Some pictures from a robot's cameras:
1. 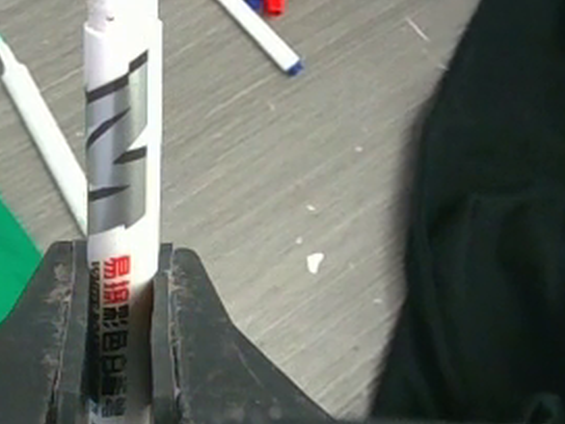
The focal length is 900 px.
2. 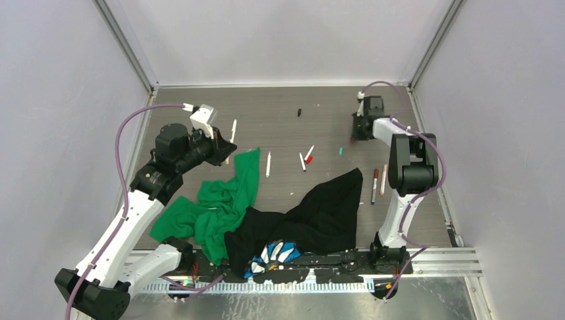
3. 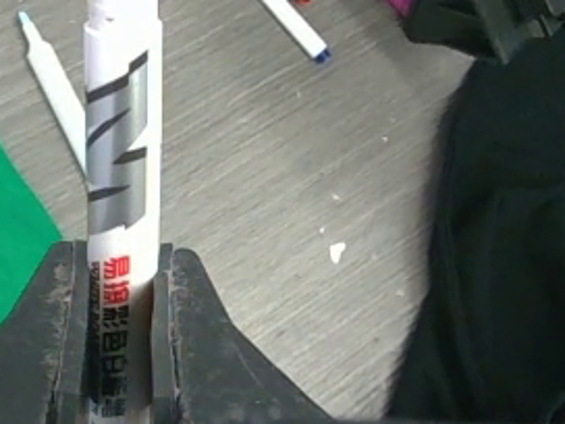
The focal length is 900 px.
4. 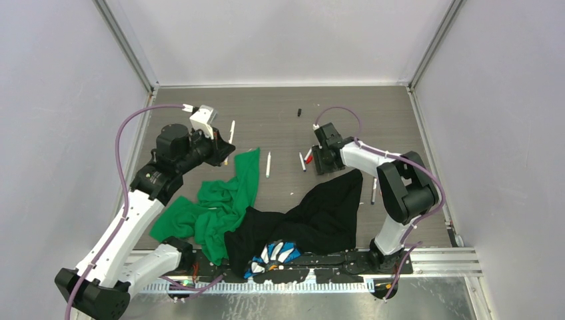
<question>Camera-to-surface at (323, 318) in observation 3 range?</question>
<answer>Roughly 43.7 cm.</answer>
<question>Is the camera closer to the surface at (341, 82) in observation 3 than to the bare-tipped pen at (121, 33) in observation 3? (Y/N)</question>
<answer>N.</answer>
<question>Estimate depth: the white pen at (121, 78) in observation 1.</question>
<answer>The depth is 11.6 cm.</answer>
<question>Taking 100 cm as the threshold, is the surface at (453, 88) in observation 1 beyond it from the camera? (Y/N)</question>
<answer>N.</answer>
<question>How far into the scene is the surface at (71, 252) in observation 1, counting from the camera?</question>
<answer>Somewhere near 13.4 cm.</answer>
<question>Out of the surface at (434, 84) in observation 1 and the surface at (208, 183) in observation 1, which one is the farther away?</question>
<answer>The surface at (434, 84) in observation 1 is the more distant one.</answer>
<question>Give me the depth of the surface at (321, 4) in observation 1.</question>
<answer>Around 49.3 cm.</answer>
